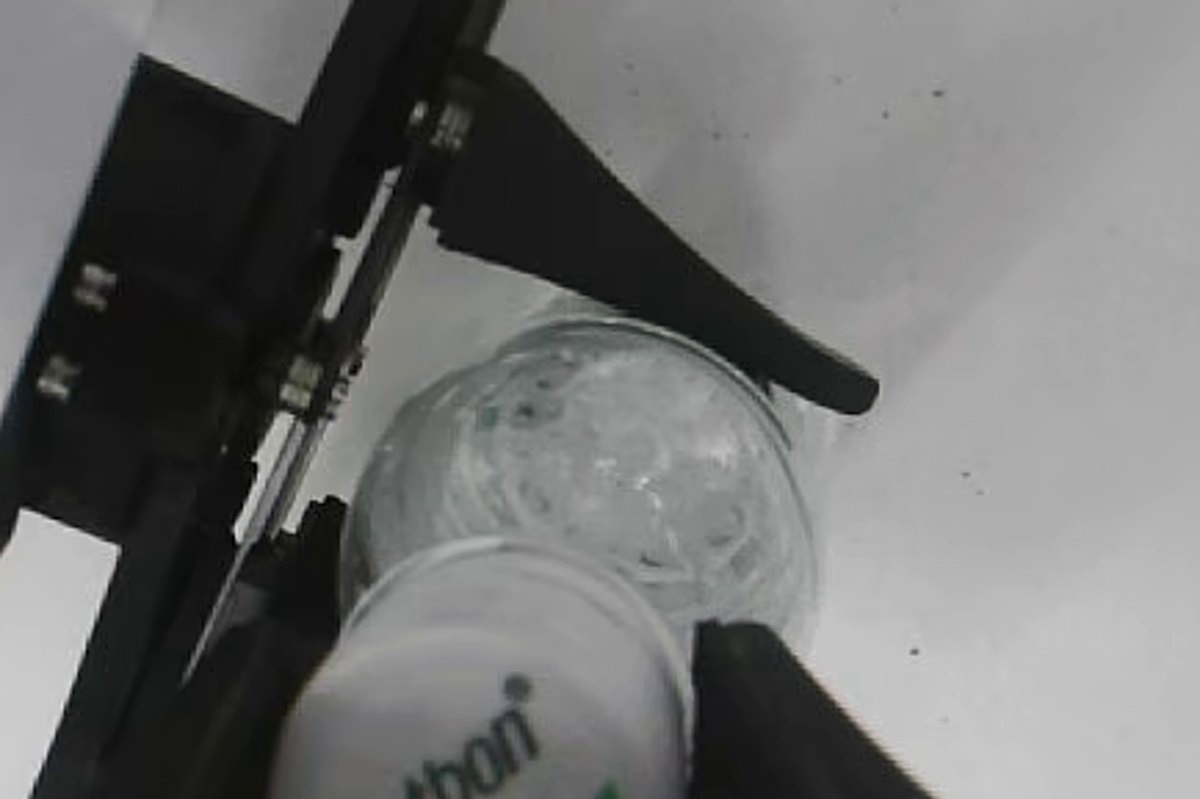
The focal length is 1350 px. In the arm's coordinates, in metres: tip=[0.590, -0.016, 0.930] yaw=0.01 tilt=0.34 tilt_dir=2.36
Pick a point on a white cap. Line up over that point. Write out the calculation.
White cap: pixel (485, 758)
Where the gripper would land: (499, 728)
Error right in the picture: about 0.006 m
Error up in the picture: about 0.011 m (as if seen from straight overhead; perspective puts the point's pixel below the landing spot)
Picture right, in the arm's axes = (cos(yaw), sin(yaw)) = (cos(0.01), sin(0.01)) = (1.000, 0.010)
Picture up, in the arm's axes = (-sin(yaw), cos(yaw)) = (-0.010, 1.000)
Move = error right * picture right + error up * picture up = 0.006 * (1.000, 0.010) + 0.011 * (-0.010, 1.000) = (0.006, 0.011) m
Target = tip + move = (0.590, -0.016) + (0.006, 0.011) = (0.596, -0.005) m
Length of the move = sqrt(0.006^2 + 0.011^2) = 0.013 m
Lined up already (within 0.02 m)? 0.013 < 0.02, so yes
